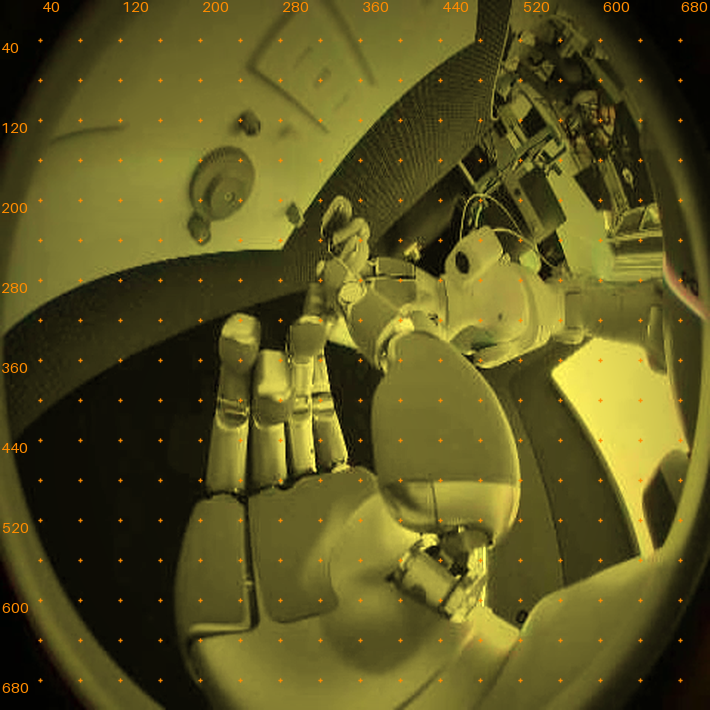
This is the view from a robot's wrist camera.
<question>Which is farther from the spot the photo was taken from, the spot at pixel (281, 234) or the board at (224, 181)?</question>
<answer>the spot at pixel (281, 234)</answer>
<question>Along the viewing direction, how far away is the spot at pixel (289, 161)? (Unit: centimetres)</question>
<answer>16.9 centimetres</answer>
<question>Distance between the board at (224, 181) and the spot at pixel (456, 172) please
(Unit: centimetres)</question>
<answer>119.0 centimetres</answer>
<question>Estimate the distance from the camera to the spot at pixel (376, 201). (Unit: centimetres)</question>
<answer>39.4 centimetres</answer>
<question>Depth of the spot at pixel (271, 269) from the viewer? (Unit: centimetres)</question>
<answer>34.1 centimetres</answer>
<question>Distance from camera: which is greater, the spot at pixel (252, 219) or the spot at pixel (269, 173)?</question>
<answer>the spot at pixel (252, 219)</answer>
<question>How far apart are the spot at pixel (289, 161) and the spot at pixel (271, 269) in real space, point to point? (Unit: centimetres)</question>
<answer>19.4 centimetres</answer>
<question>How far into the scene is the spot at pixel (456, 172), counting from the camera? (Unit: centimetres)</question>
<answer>82.0 centimetres</answer>
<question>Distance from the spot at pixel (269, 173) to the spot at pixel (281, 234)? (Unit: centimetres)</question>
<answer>10.3 centimetres</answer>
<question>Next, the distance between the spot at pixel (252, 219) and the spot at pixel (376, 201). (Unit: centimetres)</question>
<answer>29.8 centimetres</answer>
